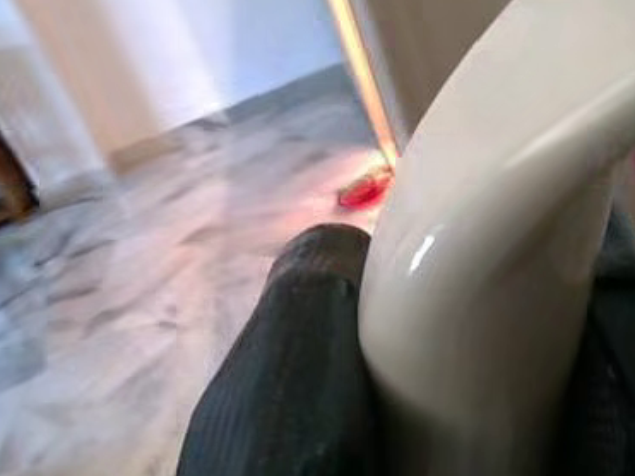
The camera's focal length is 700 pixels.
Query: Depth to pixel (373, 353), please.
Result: Around 6.7 centimetres.
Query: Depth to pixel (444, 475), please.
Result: Around 7.2 centimetres.
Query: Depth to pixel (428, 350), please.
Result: Around 6.3 centimetres.
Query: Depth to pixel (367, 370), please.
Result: Around 6.8 centimetres.
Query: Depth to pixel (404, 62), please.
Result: Around 105.6 centimetres.
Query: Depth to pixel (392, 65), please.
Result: Around 106.2 centimetres.
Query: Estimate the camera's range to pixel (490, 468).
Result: Around 7.1 centimetres.
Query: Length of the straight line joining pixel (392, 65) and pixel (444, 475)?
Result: Around 103.6 centimetres.
